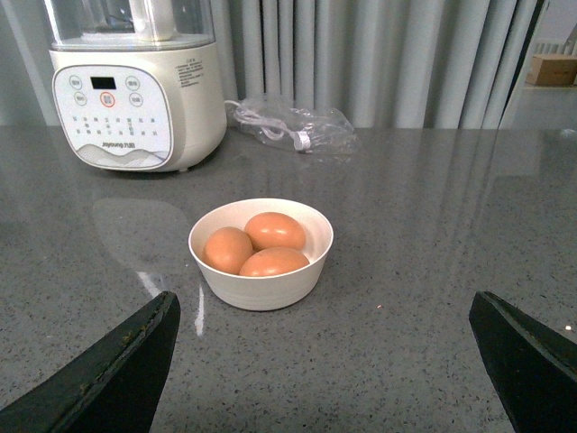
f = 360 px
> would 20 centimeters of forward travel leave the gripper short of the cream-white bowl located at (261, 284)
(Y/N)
N
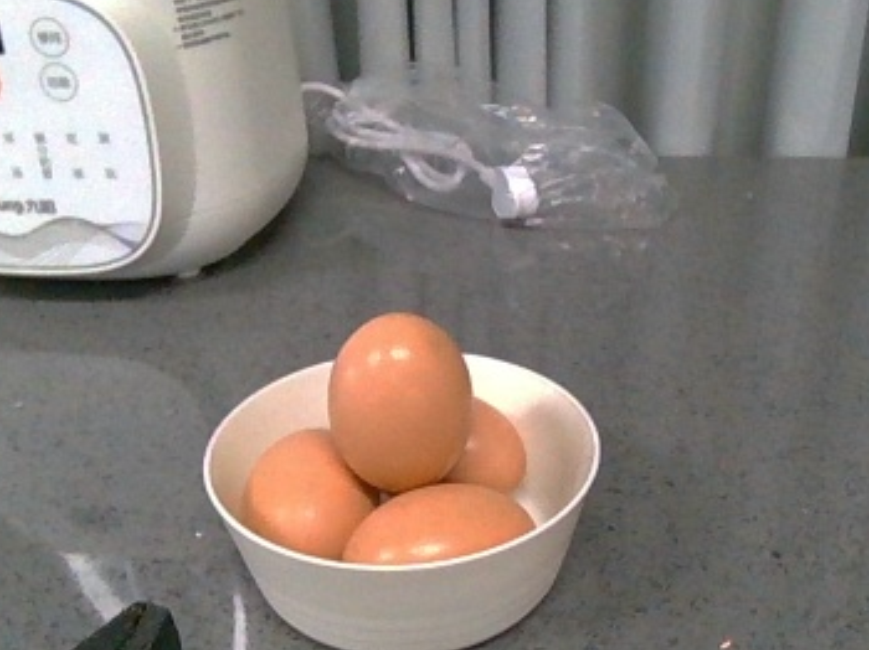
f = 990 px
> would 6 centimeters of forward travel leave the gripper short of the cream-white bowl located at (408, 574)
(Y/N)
Y
